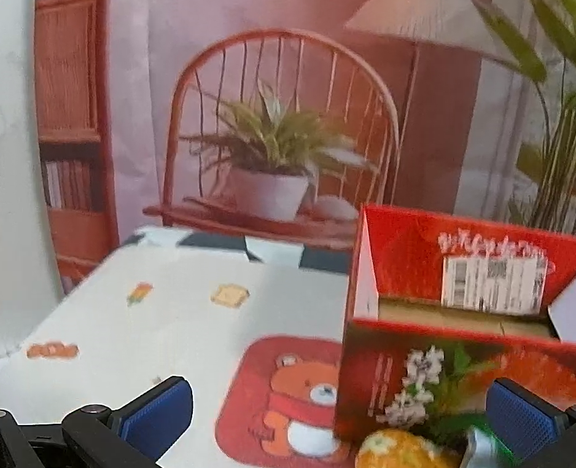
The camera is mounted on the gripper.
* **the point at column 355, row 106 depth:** 70.3 cm
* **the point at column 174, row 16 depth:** 68.8 cm
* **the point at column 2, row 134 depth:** 101.0 cm
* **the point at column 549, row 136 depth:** 64.1 cm
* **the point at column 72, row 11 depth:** 70.5 cm
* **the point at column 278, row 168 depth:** 77.3 cm
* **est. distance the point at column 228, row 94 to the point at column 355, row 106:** 21.2 cm
